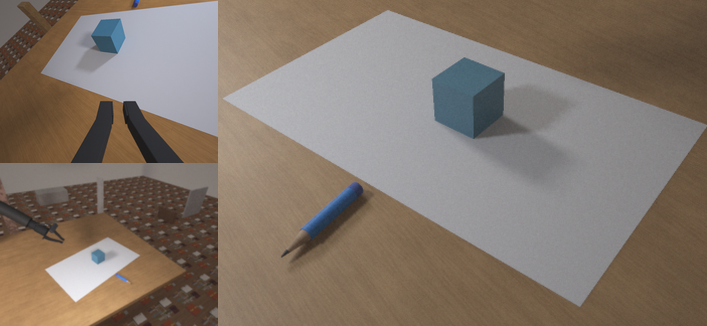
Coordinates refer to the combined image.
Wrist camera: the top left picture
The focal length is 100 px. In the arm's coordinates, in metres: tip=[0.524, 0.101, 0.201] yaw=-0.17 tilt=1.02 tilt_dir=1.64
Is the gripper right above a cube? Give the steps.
Cube: at (109, 35)
Where the gripper would land if it went straight down: (134, 119)
Gap right in the image ≈ -0.027 m
Gap up in the image ≈ 0.175 m
Image right, in the arm's axes = (cos(yaw), sin(yaw)) = (cos(-0.17), sin(-0.17)) = (0.986, -0.169)
Image up, in the arm's axes = (-sin(yaw), cos(yaw)) = (0.169, 0.986)
Move = gap right × image right + gap up × image up = -0.027 × (0.986, -0.169) + 0.175 × (0.169, 0.986) = (0.003, 0.177) m
Goal = tip + move = (0.524, 0.101) + (0.003, 0.177) = (0.527, 0.278) m
Distance to move = √(0.003² + 0.177²) = 0.177 m
Lined up (within 0.02 m)? 0.177 ≥ 0.02, so no
